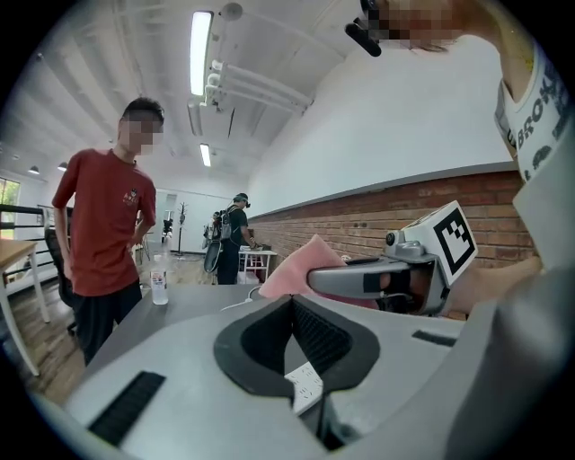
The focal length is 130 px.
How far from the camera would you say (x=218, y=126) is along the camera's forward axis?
204.8cm

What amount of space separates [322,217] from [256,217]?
2.49m

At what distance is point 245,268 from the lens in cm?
203.2

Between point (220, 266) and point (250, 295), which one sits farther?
point (220, 266)

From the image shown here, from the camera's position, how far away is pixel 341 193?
0.97 metres

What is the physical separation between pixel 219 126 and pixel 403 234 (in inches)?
120.80

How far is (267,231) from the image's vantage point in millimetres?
2830

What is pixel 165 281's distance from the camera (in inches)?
17.08

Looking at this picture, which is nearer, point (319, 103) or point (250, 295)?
point (250, 295)

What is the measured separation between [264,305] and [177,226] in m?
5.65

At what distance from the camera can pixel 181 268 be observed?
288.7 cm

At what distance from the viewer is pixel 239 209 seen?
6.676 feet

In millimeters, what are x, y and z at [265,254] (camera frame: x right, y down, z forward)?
(-369, 441, 2191)

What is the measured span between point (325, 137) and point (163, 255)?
523.4cm

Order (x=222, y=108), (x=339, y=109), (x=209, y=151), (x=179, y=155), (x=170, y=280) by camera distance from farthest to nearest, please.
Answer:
1. (x=179, y=155)
2. (x=209, y=151)
3. (x=170, y=280)
4. (x=222, y=108)
5. (x=339, y=109)

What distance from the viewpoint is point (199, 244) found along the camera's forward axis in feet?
14.46

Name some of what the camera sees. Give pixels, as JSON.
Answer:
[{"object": "power strip", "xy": [305, 388]}]

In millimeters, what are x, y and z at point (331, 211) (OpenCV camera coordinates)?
(399, -152, 1213)
